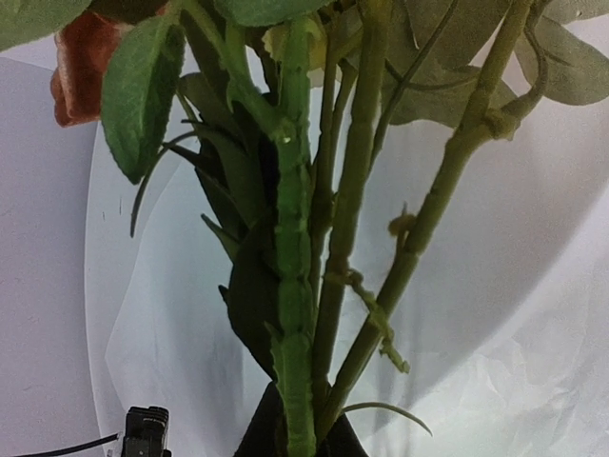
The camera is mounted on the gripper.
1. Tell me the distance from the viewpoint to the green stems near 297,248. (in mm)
~69 mm.
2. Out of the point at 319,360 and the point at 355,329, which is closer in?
The point at 319,360.
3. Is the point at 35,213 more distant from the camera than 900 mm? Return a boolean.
False
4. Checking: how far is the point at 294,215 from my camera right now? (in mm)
~69 mm.
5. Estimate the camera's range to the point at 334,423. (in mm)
~68 mm.
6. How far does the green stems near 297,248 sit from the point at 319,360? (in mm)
~27 mm.
